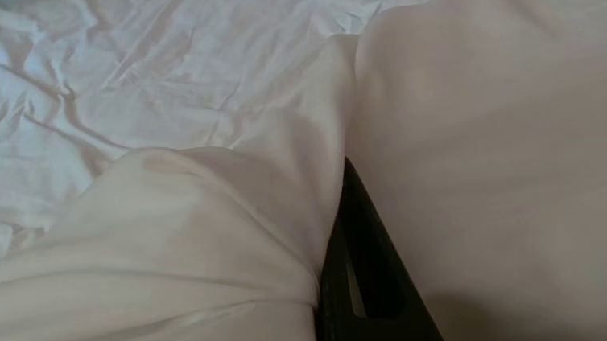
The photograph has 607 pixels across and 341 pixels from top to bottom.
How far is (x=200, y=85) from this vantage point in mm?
766

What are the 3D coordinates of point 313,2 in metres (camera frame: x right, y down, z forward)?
(0.014, -0.283, 0.872)

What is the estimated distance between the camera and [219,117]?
2.320 ft

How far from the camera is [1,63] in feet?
2.88

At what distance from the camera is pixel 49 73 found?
0.84 meters

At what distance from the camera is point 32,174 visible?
0.68 m

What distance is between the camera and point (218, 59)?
80.5 centimetres

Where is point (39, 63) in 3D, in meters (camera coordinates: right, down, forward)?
(-0.466, -0.189, 0.863)

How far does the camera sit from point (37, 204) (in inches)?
25.04

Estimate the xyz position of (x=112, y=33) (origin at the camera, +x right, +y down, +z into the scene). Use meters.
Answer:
(-0.346, -0.247, 0.899)

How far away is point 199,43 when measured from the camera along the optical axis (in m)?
0.84

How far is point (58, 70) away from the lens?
2.762 ft
